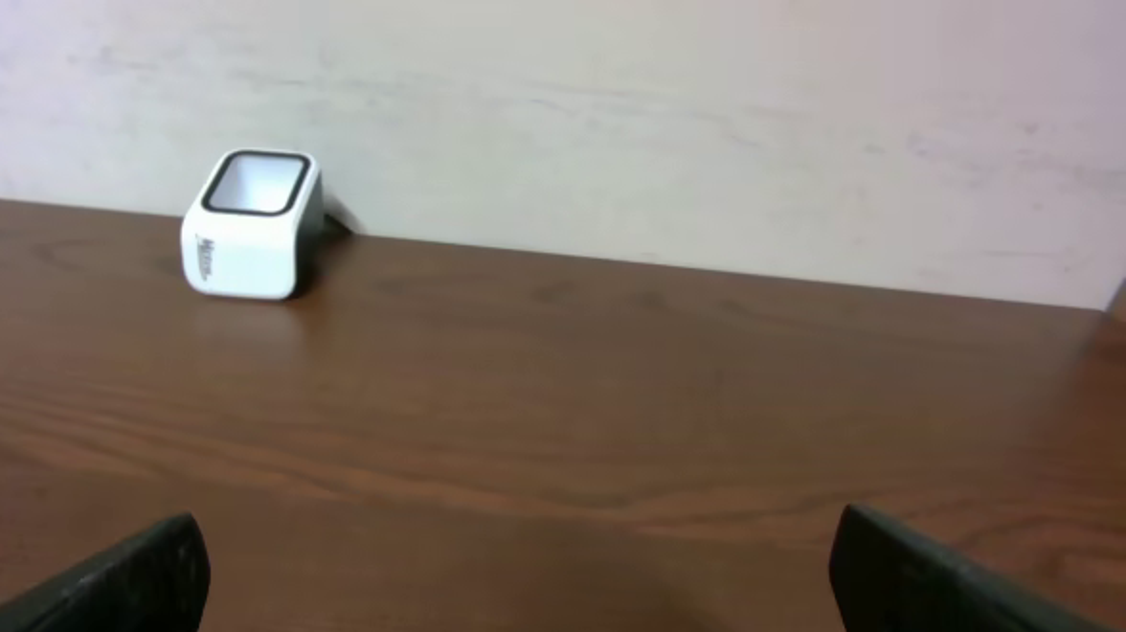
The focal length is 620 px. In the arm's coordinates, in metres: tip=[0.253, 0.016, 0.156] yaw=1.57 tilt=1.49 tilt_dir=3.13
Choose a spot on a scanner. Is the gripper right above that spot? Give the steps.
Scanner: at (249, 230)
Where the gripper would land: below the image
Gap right in the image ~ -0.187 m
Gap up in the image ~ 0.373 m
Image right, in the arm's axes = (cos(yaw), sin(yaw)) = (cos(1.57), sin(1.57)) = (0.001, 1.000)
Image up, in the arm's axes = (-sin(yaw), cos(yaw)) = (-1.000, 0.001)
Move = gap right * image right + gap up * image up = -0.187 * (0.001, 1.000) + 0.373 * (-1.000, 0.001) = (-0.373, -0.187) m
New position = tip + move = (0.253, 0.016) + (-0.373, -0.187) = (-0.120, -0.171) m
Distance to move = sqrt((-0.373)**2 + (-0.187)**2) = 0.417 m
Lined up (within 0.02 m)? 0.417 >= 0.02, so no
